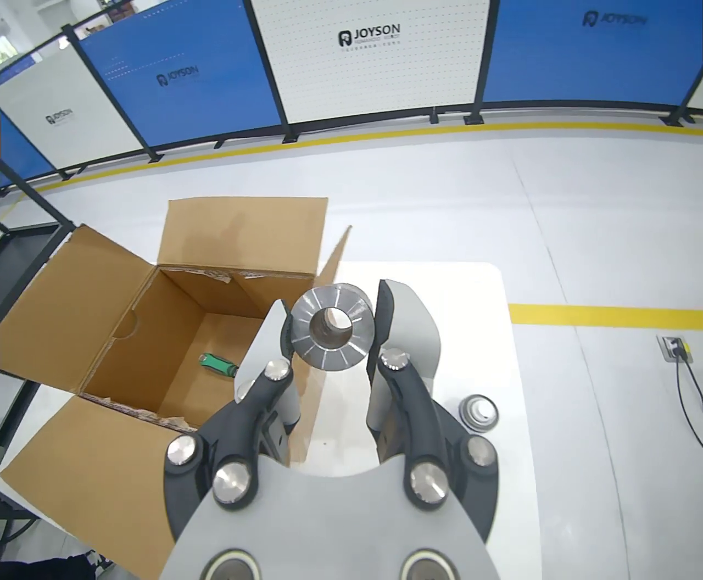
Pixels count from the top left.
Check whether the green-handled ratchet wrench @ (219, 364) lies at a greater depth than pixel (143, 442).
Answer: Yes.
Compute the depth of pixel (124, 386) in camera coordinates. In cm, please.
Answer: 42.8
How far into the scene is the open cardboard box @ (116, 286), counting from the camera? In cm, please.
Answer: 42.2
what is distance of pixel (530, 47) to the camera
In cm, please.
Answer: 146.2
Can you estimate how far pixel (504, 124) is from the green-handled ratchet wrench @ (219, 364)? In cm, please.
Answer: 246.5
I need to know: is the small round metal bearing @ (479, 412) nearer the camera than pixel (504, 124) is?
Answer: Yes.
